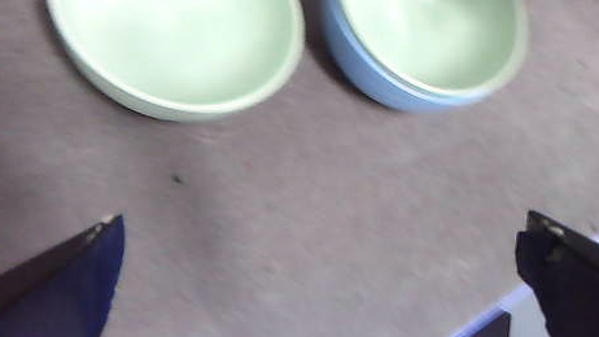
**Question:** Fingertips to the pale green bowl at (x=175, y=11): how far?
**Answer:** 28.2cm

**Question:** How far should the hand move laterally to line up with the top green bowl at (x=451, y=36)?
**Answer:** right: 9.8cm

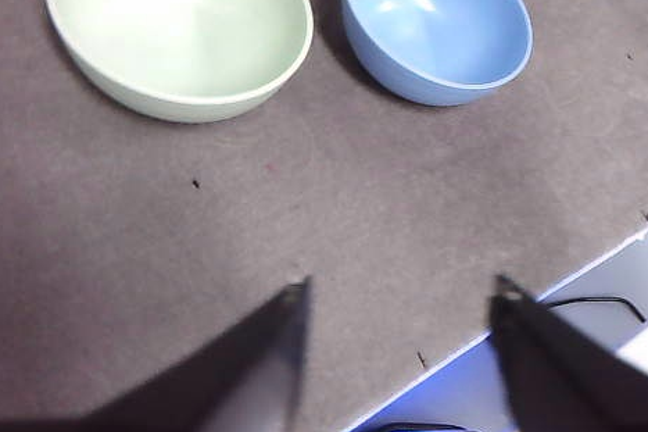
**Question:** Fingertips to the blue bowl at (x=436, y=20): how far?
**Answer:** 37.9cm

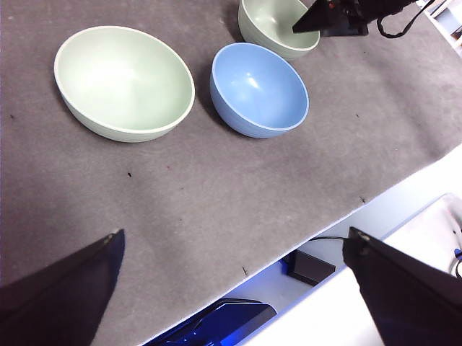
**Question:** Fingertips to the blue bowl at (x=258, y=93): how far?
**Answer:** 37.5cm

